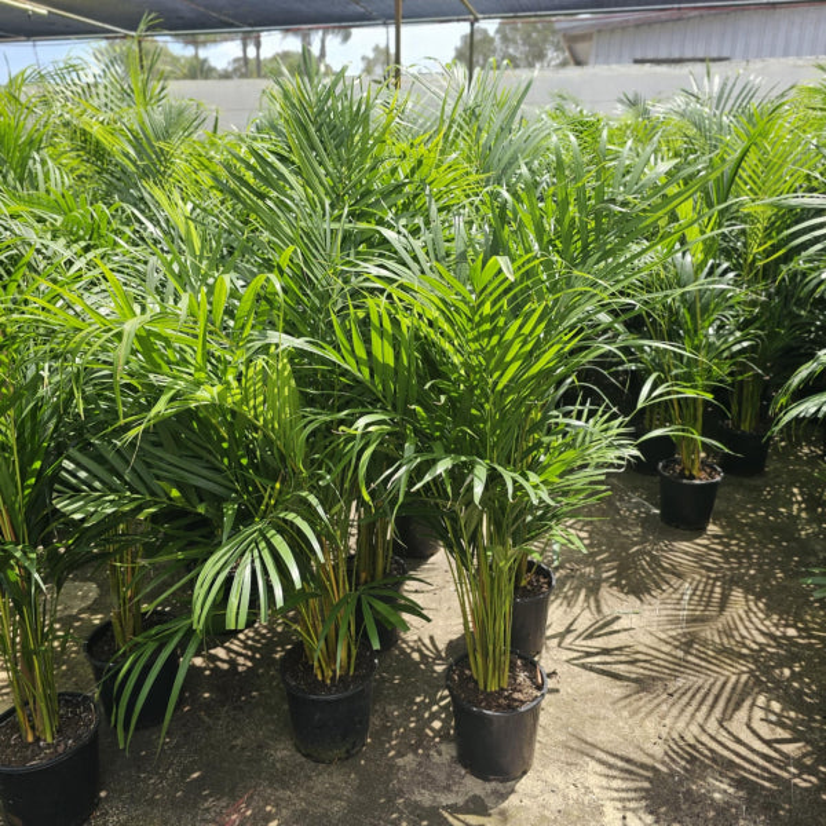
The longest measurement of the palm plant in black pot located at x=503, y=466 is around 2.9 feet.
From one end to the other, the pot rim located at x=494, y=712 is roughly 0.6 feet.
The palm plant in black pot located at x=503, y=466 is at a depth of 6.4 feet.
